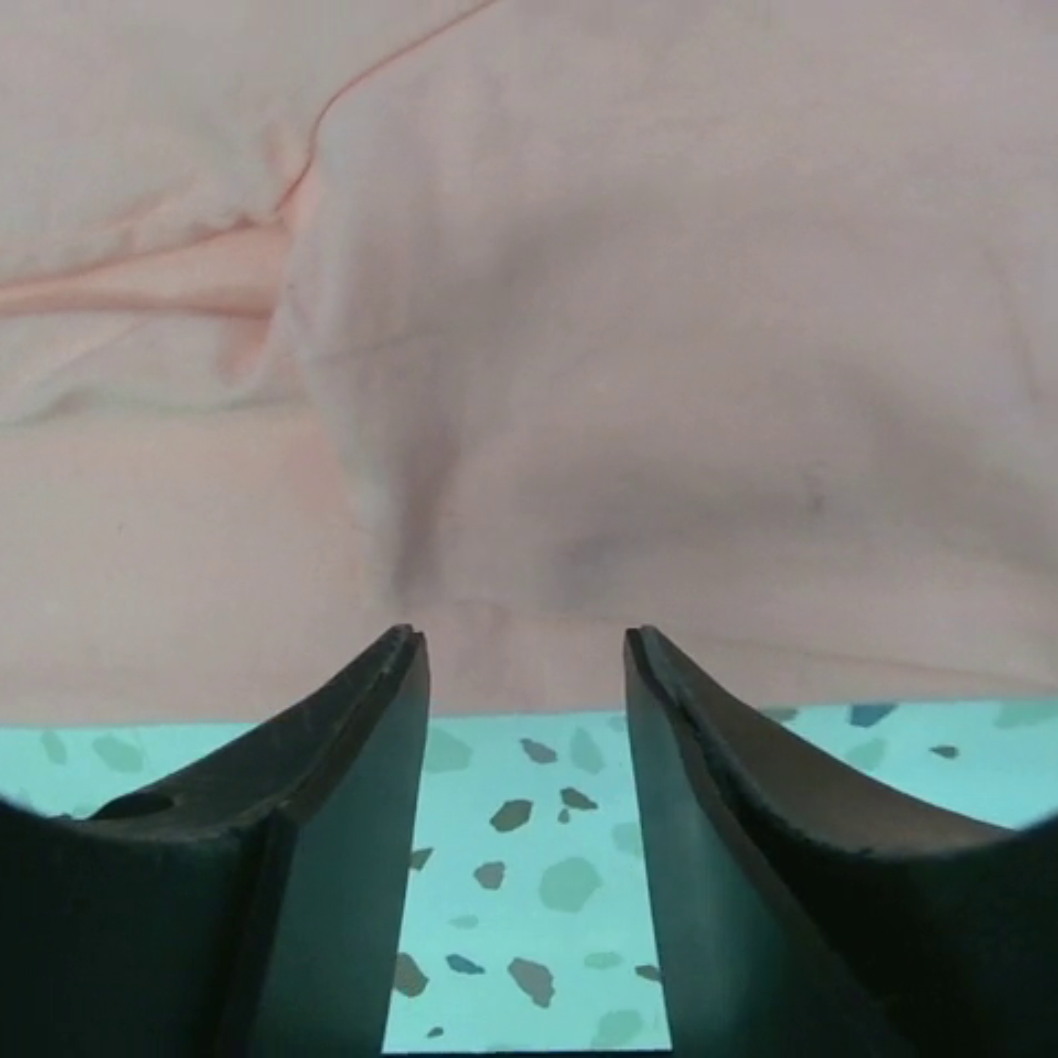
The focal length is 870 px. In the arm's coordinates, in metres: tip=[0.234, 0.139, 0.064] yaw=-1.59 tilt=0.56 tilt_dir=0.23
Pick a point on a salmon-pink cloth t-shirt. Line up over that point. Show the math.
Salmon-pink cloth t-shirt: pixel (256, 331)
Going straight down, the gripper lands at: (562, 540)
Gap right in the picture ~ -0.065 m
Gap up in the picture ~ 0.048 m
Picture right, in the arm's axes = (cos(yaw), sin(yaw)) = (cos(-1.59), sin(-1.59)) = (-0.019, -1.000)
Picture up, in the arm's axes = (-sin(yaw), cos(yaw)) = (1.000, -0.019)
Move = gap right * picture right + gap up * picture up = -0.065 * (-0.019, -1.000) + 0.048 * (1.000, -0.019) = (0.049, 0.064) m
New position = tip + move = (0.234, 0.139) + (0.049, 0.064) = (0.283, 0.203) m
Distance to move = sqrt(0.049**2 + 0.064**2) = 0.081 m
Already lined up (within 0.02 m)? 0.081 >= 0.02, so no
